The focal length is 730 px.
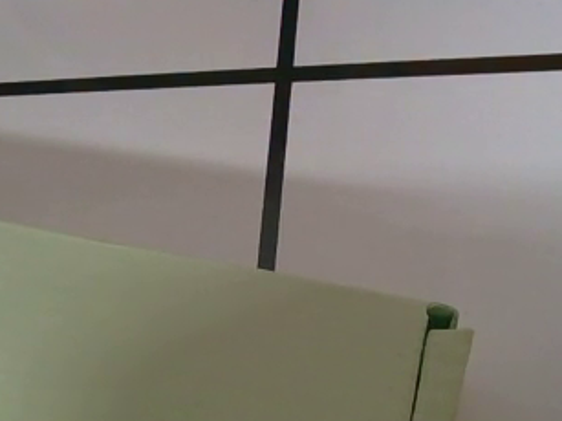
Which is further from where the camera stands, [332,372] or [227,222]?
[227,222]

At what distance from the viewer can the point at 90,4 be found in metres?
0.189

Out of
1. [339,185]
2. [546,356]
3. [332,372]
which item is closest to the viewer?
[332,372]

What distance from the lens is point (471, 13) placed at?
16.6 cm

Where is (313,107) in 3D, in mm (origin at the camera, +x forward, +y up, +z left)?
(165, 23, -7)

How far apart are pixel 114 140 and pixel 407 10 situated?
0.241 ft

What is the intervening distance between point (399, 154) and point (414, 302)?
59 mm

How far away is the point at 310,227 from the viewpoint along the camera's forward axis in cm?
15.5

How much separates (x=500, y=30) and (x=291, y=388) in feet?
0.330

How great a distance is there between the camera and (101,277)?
0.110m

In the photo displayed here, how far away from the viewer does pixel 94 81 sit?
18.0cm

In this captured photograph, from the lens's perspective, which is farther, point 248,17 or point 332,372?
point 248,17

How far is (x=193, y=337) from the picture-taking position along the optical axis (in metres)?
0.104

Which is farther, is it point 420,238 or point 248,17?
point 248,17

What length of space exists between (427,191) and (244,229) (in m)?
0.039

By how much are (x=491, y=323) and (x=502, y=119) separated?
4.3 cm

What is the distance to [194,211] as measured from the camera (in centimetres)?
16.2

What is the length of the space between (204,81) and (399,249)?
62mm

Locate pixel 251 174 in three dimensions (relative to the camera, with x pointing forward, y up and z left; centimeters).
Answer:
(16.2, 0.8, 0.7)

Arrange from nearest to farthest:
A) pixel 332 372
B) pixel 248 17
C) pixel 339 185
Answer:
pixel 332 372 → pixel 339 185 → pixel 248 17

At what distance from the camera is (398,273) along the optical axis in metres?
0.148

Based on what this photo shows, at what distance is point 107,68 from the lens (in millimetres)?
181

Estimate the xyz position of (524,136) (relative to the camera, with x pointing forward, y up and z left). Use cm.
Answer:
(15.3, 1.5, -4.9)
